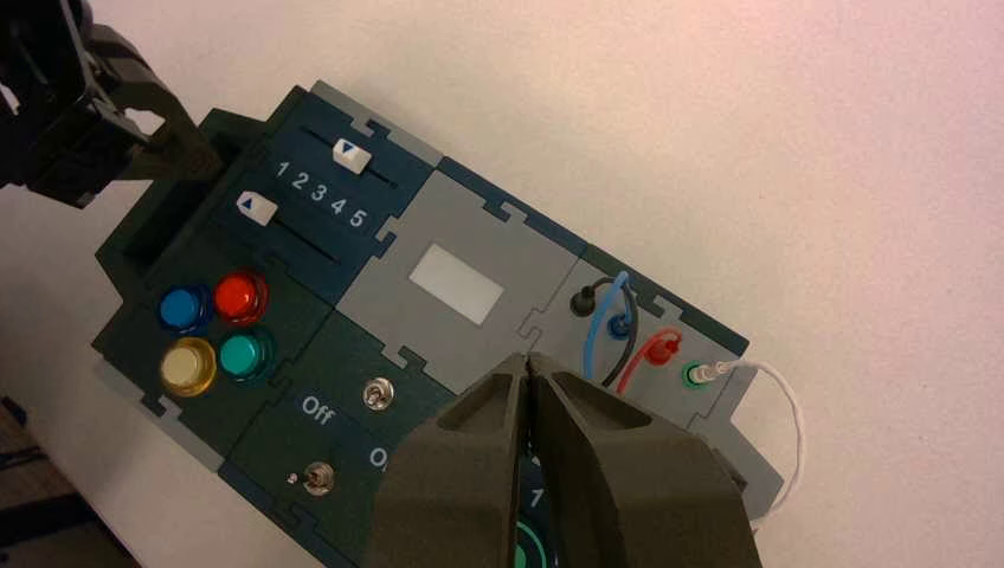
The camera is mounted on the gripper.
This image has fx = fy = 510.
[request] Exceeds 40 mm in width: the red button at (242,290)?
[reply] no
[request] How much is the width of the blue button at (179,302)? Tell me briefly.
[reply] About 22 mm, judging by the image.
